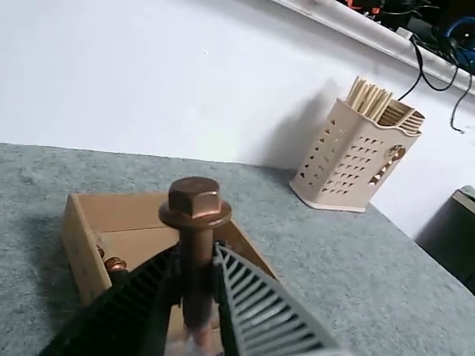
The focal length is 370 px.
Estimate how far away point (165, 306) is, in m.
0.107
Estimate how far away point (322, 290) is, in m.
0.441
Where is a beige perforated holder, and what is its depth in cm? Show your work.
Position in the image: (356, 158)
Edges: (326, 208), (375, 123)
Size in pixels = √((375 - 326)² + (208 - 123)²) = 98 px
Actual size ≈ 16.0 cm
Depth = focal length × actual size / size in pixels = 370 × 16.0 / 98 = 60.4 cm
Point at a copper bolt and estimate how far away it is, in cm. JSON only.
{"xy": [195, 207], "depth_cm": 10.7}
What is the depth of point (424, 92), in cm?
70.4
